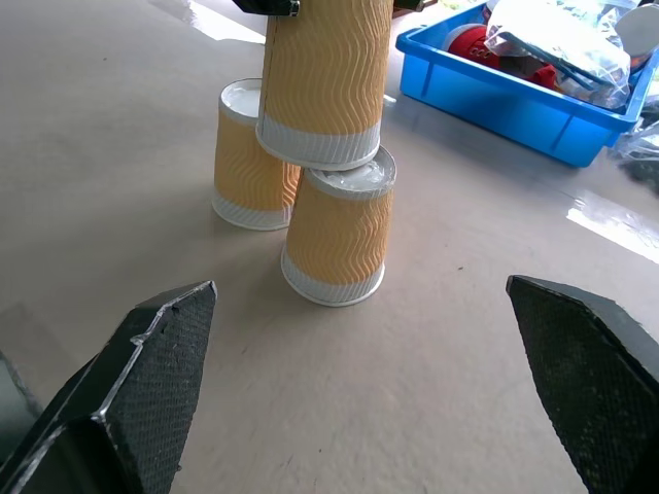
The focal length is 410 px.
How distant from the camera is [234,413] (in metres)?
0.21

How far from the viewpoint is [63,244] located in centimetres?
27.8

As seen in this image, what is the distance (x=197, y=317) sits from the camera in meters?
0.09

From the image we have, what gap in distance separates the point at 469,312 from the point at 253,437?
0.16 m

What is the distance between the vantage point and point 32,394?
20.6 centimetres

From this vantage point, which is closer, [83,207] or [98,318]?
[98,318]

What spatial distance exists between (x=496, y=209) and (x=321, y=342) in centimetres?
20.1

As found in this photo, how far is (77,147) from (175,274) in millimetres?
175

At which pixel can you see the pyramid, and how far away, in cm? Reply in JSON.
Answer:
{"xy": [320, 153], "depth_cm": 20.9}

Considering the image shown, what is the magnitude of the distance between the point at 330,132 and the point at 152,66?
13.95 inches

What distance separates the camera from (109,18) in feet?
1.75

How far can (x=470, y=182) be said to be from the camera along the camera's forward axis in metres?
0.37

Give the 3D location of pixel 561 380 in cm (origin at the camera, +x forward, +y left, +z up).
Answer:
(7.9, -4.7, -2.6)

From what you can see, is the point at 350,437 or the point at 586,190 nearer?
the point at 350,437

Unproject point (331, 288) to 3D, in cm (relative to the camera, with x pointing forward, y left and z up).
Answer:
(25.6, -0.5, -2.6)

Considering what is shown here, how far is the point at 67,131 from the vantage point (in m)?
0.36

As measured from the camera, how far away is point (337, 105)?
0.639 ft
